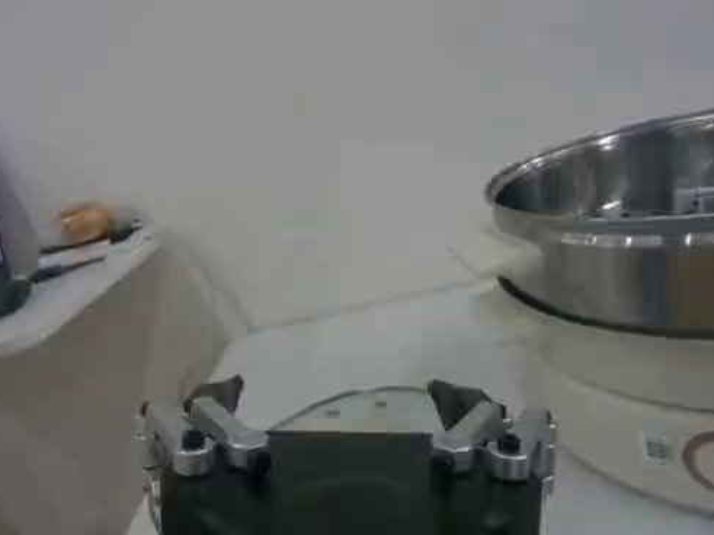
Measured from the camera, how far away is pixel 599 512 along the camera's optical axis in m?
0.367

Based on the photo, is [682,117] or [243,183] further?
[243,183]

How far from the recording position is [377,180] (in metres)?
0.730

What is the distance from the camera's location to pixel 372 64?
682mm

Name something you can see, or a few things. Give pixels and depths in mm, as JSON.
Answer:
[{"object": "steamer", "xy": [643, 220], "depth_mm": 279}]

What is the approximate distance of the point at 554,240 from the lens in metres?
0.323

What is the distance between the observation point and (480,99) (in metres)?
0.694

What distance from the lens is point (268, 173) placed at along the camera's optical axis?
73.1 cm

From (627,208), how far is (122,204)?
2.284 ft

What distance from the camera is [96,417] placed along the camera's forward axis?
0.862m

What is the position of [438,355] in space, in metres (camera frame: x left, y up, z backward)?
(-0.101, -0.110, -0.611)

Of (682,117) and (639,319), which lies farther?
(682,117)

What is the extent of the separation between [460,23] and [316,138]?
0.248 meters

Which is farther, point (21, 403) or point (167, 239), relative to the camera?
point (21, 403)

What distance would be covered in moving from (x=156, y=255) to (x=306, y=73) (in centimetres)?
37.6

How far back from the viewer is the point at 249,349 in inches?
29.65

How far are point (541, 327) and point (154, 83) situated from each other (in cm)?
63.7

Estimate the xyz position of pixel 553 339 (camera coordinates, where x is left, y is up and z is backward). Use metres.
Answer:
(-0.142, -0.052, -0.360)
